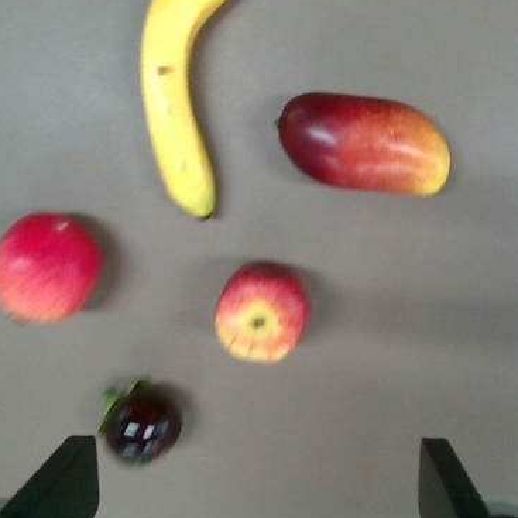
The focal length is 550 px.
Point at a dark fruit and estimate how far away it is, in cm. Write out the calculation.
Position in the image: (141, 424)
Endpoints: (105, 441), (174, 403)
Span in pixels = sqrt((174 - 105)**2 + (441 - 403)**2) = 79 px
True span ~ 5.8 cm
Depth = focal length * true span / span in pixels = 550 * 5.8 / 79 = 40.4 cm
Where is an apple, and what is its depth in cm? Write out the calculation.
Position in the image: (264, 304)
Endpoints: (222, 295), (302, 329)
Span in pixels = sqrt((302 - 222)**2 + (329 - 295)**2) = 87 px
True span ~ 6.1 cm
Depth = focal length * true span / span in pixels = 550 * 6.1 / 87 = 38.6 cm
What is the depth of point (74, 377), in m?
0.46
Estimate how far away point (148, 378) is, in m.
0.46
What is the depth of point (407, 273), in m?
0.43
